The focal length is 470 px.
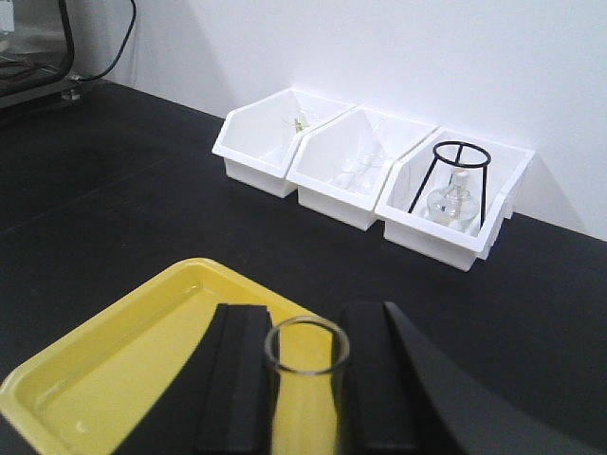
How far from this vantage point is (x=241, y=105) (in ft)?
3.427

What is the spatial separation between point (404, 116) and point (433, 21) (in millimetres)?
163

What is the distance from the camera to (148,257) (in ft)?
2.124

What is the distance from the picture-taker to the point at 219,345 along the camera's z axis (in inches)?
3.83

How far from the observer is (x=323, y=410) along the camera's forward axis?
93 mm

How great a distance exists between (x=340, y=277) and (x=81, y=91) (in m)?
0.876

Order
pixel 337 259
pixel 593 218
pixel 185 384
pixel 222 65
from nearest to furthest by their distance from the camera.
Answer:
pixel 185 384 < pixel 337 259 < pixel 593 218 < pixel 222 65

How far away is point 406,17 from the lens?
76.2 cm

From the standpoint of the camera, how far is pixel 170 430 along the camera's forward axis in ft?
0.235

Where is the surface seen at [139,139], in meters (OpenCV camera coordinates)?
(-0.336, -0.147, 0.971)

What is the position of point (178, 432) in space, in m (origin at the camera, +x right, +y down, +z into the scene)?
(-0.019, 0.034, 0.071)

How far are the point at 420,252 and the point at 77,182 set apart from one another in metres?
0.584

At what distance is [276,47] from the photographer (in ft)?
3.041

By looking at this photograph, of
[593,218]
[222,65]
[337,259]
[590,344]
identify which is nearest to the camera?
[590,344]

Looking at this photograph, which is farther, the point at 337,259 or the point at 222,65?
the point at 222,65

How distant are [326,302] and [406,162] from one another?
240 millimetres

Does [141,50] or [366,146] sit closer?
[366,146]

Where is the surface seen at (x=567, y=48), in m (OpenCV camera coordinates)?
(0.368, -0.226, 0.658)

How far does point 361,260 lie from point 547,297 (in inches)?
9.61

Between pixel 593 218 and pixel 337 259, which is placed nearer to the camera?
pixel 337 259

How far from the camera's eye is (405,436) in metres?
0.077

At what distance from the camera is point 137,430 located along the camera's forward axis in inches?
2.84
